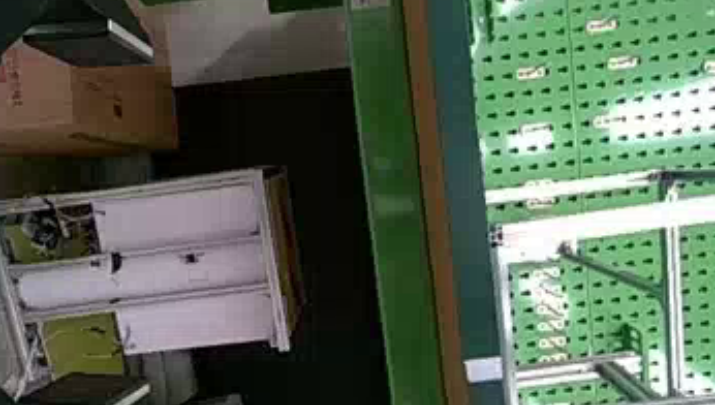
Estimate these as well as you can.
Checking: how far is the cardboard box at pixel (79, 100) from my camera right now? 73.0 cm
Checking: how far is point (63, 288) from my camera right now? 86.7 cm
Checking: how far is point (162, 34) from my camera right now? 109.3 cm
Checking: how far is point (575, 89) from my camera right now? 120.6 cm
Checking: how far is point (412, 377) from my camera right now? 48.8 cm
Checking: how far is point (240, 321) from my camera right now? 88.4 cm
